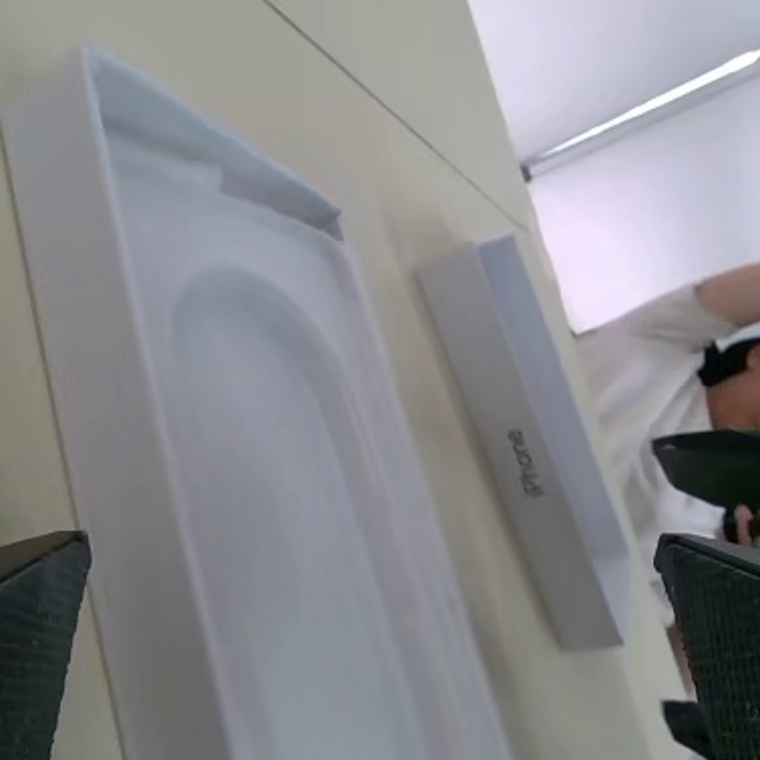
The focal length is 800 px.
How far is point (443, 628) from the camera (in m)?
0.231
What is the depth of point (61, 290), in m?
0.137
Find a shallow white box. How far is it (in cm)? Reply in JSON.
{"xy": [479, 292], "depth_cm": 35.1}
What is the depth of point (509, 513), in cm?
36.6
